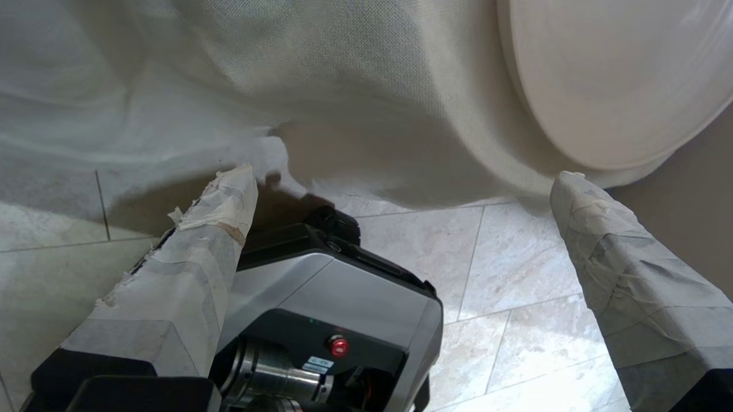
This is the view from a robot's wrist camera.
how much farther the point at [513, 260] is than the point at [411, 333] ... 16.7 in
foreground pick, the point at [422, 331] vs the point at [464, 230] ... the point at [422, 331]
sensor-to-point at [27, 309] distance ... 25.1 in
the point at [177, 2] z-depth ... 6.3 in
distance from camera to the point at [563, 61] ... 7.2 in
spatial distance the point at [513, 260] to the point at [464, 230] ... 8.4 in
